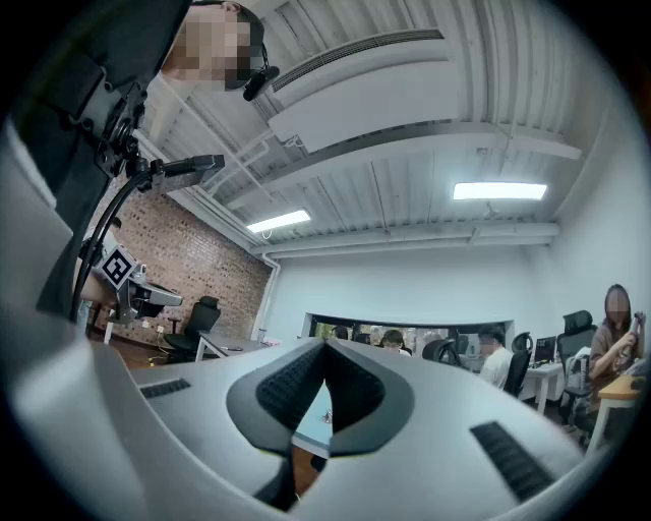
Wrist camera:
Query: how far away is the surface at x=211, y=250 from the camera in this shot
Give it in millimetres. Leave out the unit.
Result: 2373
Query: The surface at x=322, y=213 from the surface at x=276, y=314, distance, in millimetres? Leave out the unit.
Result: 2198
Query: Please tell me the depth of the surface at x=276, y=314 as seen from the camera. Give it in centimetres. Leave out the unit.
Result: 296.4
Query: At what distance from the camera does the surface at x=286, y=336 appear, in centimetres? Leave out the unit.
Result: 266.2
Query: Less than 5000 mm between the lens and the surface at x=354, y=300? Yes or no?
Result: yes
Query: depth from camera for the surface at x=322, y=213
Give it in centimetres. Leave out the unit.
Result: 250.2
